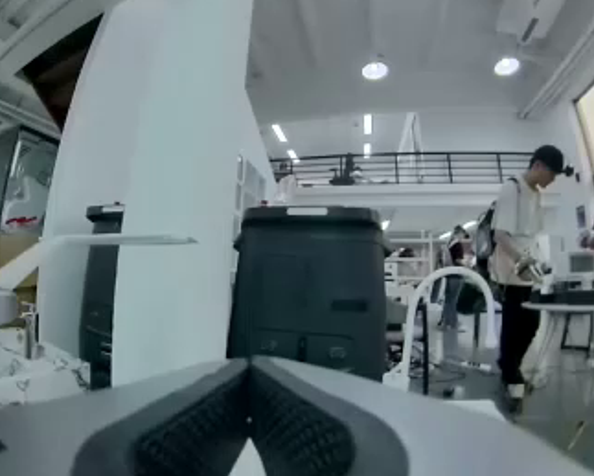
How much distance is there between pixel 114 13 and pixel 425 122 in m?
5.944

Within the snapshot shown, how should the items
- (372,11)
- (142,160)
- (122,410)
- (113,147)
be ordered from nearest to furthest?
(122,410)
(142,160)
(113,147)
(372,11)

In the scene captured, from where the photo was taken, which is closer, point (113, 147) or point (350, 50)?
point (113, 147)

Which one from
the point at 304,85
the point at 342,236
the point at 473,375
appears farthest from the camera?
the point at 304,85

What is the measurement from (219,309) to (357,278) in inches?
17.58

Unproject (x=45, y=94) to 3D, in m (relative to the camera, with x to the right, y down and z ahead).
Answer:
(-2.179, -1.253, 1.642)

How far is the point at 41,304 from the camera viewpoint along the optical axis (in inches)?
36.83

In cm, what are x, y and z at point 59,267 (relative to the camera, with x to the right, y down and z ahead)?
(-107.0, 15.4, 99.2)

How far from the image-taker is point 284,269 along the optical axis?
0.931 m

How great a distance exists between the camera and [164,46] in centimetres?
65.8

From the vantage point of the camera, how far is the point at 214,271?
2.294ft

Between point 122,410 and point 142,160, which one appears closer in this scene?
point 122,410

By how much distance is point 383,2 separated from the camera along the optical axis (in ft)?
11.943

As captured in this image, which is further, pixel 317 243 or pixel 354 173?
pixel 354 173

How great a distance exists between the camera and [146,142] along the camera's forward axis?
62.4cm

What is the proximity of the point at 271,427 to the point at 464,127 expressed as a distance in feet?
22.358

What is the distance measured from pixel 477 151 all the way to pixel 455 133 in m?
0.597

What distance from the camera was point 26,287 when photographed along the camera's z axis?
3.217 ft

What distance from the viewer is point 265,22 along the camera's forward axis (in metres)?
4.180

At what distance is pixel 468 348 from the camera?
2.815m

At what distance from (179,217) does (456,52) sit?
6103 millimetres

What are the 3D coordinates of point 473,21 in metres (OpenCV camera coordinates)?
(3.172, -3.592, 3.646)

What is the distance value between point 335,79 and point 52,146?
5390 mm
